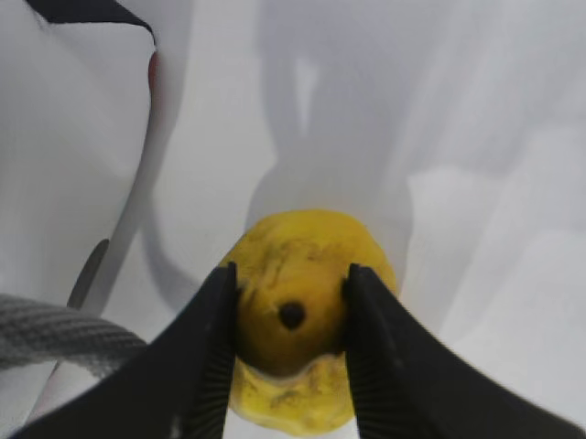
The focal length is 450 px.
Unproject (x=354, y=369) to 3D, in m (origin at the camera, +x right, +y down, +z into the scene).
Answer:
(0.014, 0.039, 0.105)

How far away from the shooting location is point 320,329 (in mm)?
104

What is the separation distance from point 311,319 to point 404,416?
4.1cm

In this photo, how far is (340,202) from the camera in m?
0.176

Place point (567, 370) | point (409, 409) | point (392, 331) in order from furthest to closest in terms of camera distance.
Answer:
1. point (567, 370)
2. point (392, 331)
3. point (409, 409)

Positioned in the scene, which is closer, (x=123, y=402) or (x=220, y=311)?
(x=123, y=402)

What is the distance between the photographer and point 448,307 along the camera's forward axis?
163 mm

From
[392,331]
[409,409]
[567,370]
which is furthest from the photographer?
[567,370]

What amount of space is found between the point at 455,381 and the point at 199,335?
0.148ft

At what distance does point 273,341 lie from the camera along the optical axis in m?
0.102

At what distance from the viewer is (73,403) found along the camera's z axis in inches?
2.52

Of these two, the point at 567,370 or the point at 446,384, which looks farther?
the point at 567,370

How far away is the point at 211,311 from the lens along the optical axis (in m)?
0.092

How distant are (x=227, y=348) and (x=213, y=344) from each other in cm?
1.5

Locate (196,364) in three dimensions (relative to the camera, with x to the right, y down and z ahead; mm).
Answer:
(-16, 27, 75)

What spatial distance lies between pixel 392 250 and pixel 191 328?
101 millimetres

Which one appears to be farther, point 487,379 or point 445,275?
point 445,275

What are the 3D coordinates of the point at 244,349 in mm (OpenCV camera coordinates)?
(-12, 34, 105)

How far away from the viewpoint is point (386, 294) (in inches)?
3.93

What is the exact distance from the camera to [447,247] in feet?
0.537

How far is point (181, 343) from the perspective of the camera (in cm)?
8.1

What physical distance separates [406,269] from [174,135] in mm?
113

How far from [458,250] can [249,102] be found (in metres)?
0.100
